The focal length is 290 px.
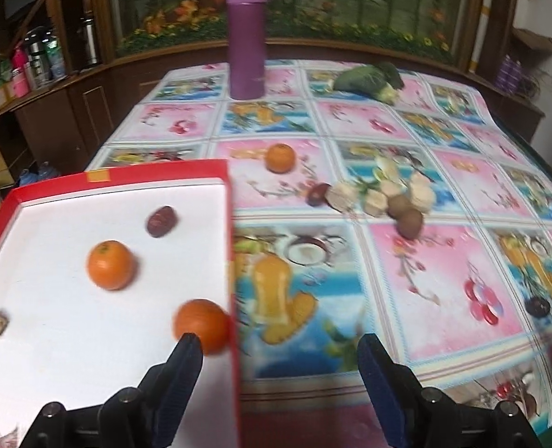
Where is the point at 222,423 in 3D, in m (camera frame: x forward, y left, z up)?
(0.127, 0.031, -0.108)

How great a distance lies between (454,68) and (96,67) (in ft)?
6.057

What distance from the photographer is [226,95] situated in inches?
18.87

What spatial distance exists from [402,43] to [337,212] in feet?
4.611

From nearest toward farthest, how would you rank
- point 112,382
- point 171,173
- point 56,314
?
point 112,382 < point 56,314 < point 171,173

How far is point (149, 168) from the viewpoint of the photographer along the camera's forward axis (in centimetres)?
25.7

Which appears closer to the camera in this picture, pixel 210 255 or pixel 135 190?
pixel 210 255

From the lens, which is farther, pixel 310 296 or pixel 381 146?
pixel 381 146

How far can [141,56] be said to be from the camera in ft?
3.591

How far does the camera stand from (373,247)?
0.744 feet

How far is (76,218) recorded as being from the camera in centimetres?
23.2

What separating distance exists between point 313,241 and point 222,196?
9.6 cm

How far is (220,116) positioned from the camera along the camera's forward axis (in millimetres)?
410

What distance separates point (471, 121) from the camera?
499 mm

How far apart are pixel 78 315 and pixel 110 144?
0.263 meters

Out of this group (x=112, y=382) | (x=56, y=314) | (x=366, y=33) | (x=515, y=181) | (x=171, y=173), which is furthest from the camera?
(x=366, y=33)

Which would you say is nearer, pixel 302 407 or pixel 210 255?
pixel 302 407

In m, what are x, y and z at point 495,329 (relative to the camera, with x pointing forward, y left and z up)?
(0.168, -0.176, -0.077)

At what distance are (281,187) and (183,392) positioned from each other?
0.223m

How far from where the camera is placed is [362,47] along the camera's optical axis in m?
1.130

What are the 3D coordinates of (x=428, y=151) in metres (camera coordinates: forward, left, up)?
(0.358, -0.212, 0.109)

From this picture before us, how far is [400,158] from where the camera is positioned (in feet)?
1.093

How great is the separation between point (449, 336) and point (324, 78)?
0.534 metres
